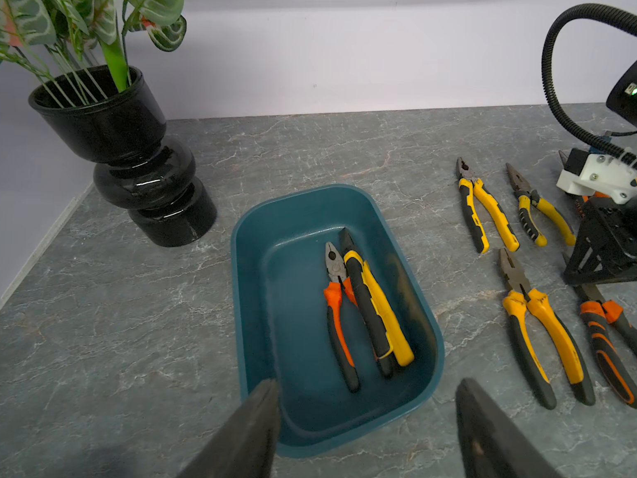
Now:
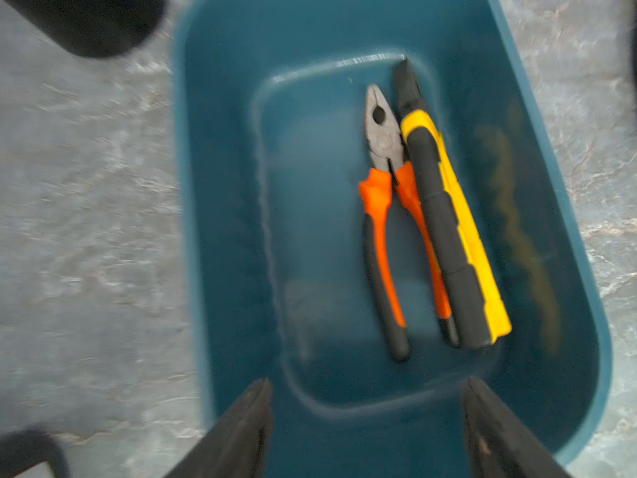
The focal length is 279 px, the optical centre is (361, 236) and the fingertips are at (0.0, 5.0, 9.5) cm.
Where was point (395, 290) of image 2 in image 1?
[347, 346]
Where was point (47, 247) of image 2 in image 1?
[127, 357]
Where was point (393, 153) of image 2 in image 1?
[341, 273]
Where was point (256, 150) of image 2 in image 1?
[264, 281]
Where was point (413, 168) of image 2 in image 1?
[350, 277]
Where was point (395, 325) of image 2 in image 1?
[349, 367]
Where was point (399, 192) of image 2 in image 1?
[346, 292]
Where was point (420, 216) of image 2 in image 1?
[357, 302]
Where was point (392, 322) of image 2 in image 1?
[347, 366]
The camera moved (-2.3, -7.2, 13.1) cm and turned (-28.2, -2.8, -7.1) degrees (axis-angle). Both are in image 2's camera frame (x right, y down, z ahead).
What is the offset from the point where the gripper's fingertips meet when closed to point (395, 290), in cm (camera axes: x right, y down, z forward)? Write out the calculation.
Match in image 1: (347, 346)
Lens distortion: small, but non-square pixels can throw off triangulation
Depth by eye ≈ 17.7 cm
Right of the camera ≈ 2.2 cm
Down from the camera ≈ 3.2 cm
Offset = (right, down, depth) - fingertips = (2.2, 3.2, 17.7) - (0.0, 5.0, 9.5) = (2.2, -1.8, 8.2) cm
Between the fingers? no
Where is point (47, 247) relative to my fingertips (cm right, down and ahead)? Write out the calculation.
Match in image 1: (127, 357)
Lens distortion: small
Corrected for the turn = (127, 357) rotated by (28.2, 2.8, 7.1) degrees = (158, 186)
Disparity in x = 158 - 47 = 111 px
Pixels from centre = 158 - 361 = -203 px
Depth = (focal length * move right - pixels from centre * move ahead) / disparity = (279 * (-2.3) - (-203) * 13.1) / 111 = (-641.7 - (-2659.3)) / 111 = 2017.6 / 111 = 18.2 cm
Right of the camera = (x - centre x) * depth / focal length = (47 - 361) * 18.2 / 279 = -20.5 cm
Down from the camera = (y - centre y) * depth / focal length = (247 - 236) * 18.2 / 279 = 0.7 cm
Offset = (right, down, depth) - fingertips = (-20.5, 0.7, 18.2) - (0.0, 5.0, 9.5) = (-20.5, -4.3, 8.7) cm
Between the fingers? no
